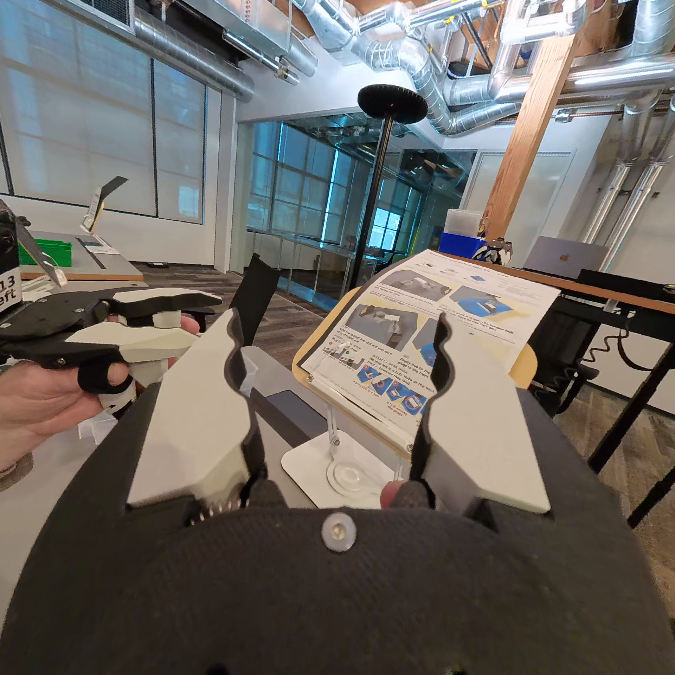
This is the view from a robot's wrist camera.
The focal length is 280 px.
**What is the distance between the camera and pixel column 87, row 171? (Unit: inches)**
Approximately 149.2 in.

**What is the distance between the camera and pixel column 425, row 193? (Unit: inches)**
Approximately 160.2 in.

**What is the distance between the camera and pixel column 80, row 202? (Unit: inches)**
Approximately 151.5 in.

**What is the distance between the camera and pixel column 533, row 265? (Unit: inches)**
Approximately 61.4 in.

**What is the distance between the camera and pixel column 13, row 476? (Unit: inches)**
Approximately 10.3 in.

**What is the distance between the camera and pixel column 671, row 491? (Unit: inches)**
Approximately 77.3 in.

